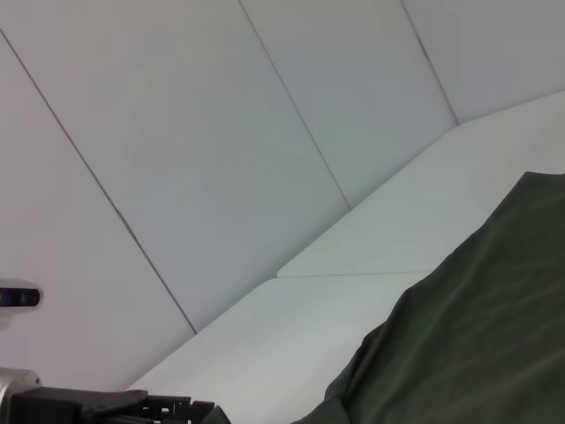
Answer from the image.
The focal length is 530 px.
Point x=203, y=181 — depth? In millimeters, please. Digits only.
929
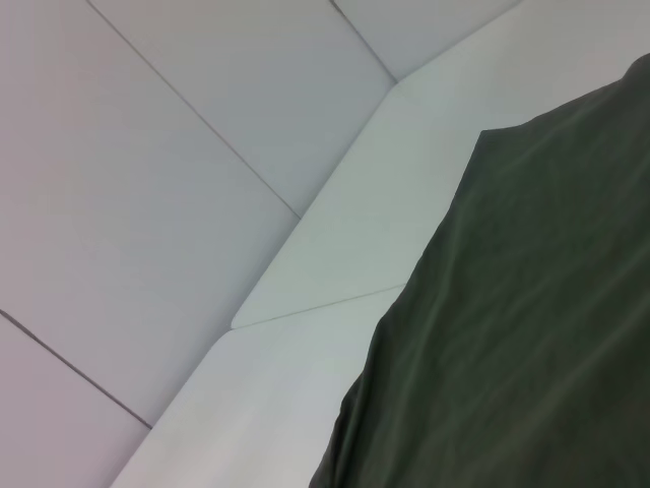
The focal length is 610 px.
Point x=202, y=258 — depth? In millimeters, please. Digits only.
917
